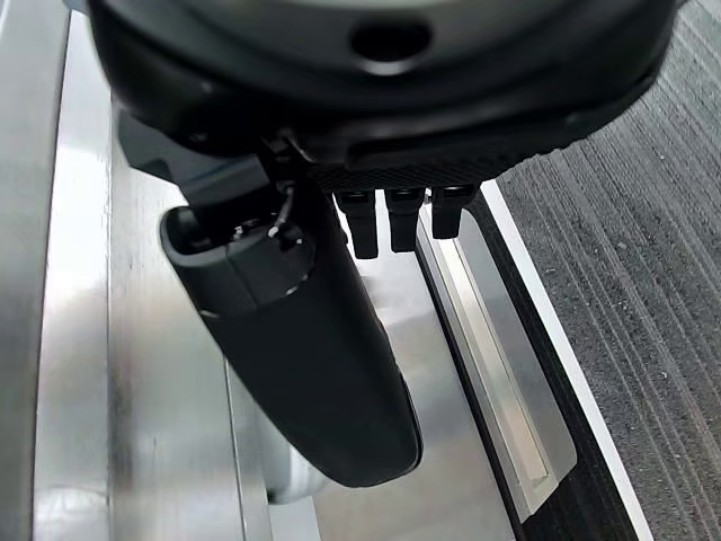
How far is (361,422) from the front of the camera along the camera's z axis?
3.43 inches

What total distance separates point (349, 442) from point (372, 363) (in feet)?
0.089

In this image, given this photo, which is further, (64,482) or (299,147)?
(64,482)

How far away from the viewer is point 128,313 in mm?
144

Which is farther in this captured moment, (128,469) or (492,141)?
(128,469)

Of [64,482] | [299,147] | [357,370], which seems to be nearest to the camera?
[299,147]

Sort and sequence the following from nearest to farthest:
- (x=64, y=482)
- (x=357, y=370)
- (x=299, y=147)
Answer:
(x=299, y=147), (x=357, y=370), (x=64, y=482)

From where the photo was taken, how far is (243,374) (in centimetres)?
7.3

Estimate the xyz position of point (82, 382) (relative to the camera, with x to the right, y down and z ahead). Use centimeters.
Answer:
(-10.4, 3.8, 12.9)

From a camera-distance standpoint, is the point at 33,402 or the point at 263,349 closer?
the point at 263,349

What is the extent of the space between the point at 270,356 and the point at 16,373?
11.3 cm

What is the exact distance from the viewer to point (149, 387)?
13.9 cm

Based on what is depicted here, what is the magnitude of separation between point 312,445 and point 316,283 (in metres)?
0.052

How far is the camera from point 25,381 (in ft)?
0.389

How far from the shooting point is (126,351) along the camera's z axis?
0.139 m

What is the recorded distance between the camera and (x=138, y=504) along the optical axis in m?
0.124

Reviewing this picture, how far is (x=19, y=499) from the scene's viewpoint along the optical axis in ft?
0.353

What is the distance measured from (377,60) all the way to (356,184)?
0.033 m

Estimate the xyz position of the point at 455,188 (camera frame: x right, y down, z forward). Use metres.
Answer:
(0.029, -0.028, 0.102)

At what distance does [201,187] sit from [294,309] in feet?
0.084

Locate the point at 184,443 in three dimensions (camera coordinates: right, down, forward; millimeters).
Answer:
(-70, 65, 138)

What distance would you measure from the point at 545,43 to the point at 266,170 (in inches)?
1.64

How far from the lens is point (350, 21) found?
0.041m
